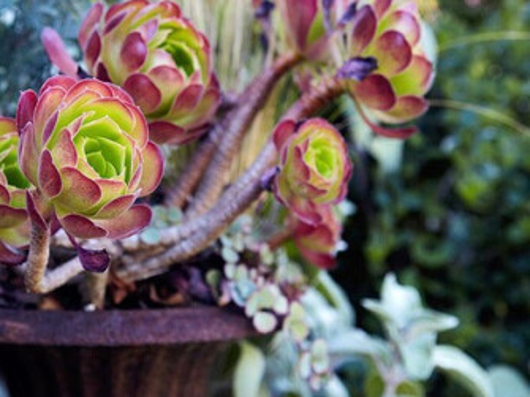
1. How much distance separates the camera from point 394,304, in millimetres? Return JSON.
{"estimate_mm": 2024}
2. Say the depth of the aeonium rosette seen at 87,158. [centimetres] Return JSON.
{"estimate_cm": 123.1}
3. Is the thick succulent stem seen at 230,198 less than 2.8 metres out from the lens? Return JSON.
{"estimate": true}
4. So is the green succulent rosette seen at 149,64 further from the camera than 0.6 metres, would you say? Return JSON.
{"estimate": true}
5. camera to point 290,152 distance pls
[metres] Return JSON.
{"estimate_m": 1.430}
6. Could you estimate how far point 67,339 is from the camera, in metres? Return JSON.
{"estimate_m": 1.463}
